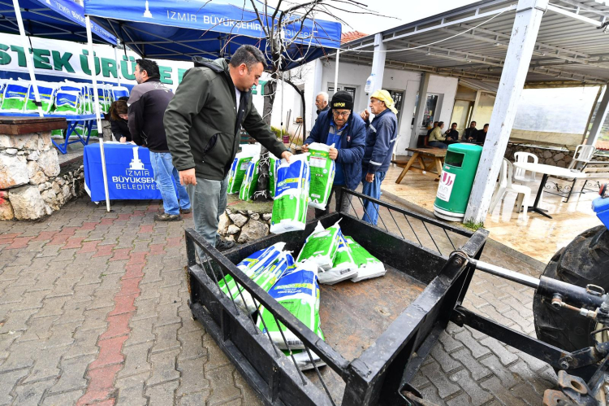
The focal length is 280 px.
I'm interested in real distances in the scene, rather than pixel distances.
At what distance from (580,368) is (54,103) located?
782 cm

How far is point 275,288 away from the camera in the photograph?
1900mm

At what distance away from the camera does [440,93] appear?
1129cm

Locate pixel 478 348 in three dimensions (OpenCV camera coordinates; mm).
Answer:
(1330, 1110, 2172)

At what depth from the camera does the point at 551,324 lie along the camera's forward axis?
176cm

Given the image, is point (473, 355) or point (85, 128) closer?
point (473, 355)

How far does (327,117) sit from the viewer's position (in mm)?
3404

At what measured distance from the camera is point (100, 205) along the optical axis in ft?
14.8

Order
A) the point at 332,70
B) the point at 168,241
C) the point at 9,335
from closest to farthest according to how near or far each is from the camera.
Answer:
the point at 9,335 < the point at 168,241 < the point at 332,70

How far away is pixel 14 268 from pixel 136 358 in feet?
6.39

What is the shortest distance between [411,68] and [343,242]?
9696 millimetres

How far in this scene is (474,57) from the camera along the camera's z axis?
8.29 metres

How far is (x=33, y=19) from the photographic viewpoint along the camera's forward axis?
6141 millimetres

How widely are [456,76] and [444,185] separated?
350 inches

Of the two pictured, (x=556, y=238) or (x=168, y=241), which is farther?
(x=556, y=238)

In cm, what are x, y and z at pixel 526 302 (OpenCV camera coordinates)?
(222, 99, 285)

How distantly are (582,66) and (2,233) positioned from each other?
13.7m

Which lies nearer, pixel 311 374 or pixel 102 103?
pixel 311 374

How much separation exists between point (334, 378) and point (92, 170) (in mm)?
4387

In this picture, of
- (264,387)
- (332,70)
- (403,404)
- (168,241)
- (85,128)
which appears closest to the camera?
(403,404)

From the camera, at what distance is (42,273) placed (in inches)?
107

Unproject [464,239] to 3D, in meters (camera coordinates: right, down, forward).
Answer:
(2.35, 0.54, 4.18)

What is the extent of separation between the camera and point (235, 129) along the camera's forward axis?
2.38 meters
